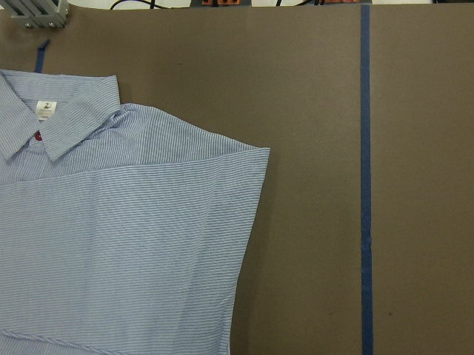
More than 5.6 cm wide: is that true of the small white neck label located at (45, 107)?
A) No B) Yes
A) No
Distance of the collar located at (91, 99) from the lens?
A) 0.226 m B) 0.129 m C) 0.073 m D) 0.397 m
D) 0.397 m
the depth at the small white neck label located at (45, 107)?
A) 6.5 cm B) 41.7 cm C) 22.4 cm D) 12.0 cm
B) 41.7 cm
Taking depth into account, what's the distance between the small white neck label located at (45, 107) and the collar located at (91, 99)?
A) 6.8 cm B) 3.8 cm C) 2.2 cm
A) 6.8 cm
